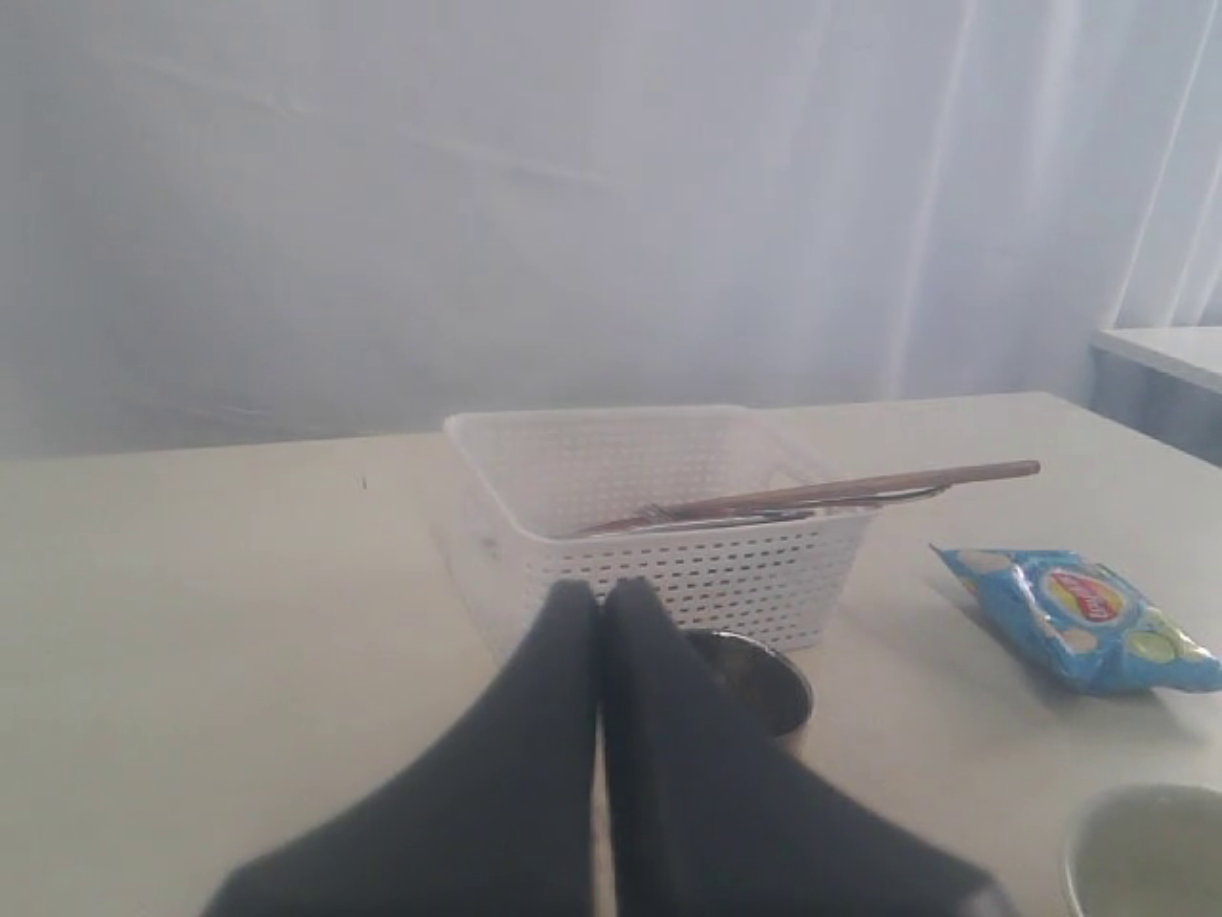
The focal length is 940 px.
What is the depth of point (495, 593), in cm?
49.2
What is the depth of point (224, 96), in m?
0.726
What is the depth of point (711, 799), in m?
0.068
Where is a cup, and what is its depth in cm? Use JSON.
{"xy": [764, 679], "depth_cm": 38.2}
